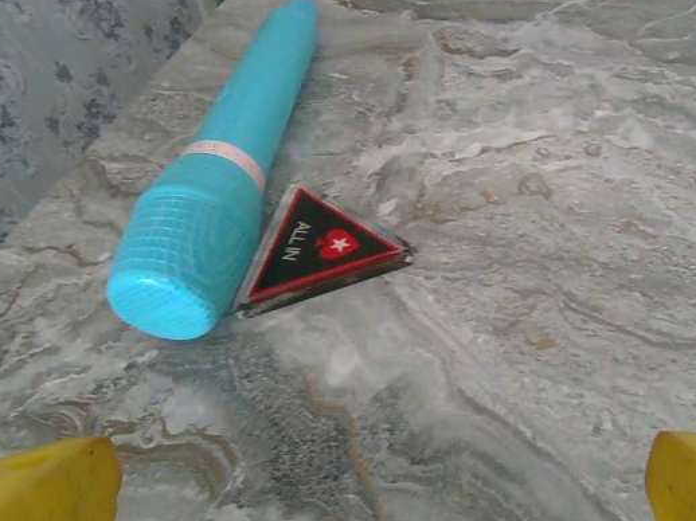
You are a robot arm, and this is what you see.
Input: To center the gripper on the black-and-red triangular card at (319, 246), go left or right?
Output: left
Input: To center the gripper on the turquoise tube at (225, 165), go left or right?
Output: left
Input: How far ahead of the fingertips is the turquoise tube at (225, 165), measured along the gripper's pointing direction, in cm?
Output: 12.7
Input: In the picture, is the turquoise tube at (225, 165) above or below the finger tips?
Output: Above
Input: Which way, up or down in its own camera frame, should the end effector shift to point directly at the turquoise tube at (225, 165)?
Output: up
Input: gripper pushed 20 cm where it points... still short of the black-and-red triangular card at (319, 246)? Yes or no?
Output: No
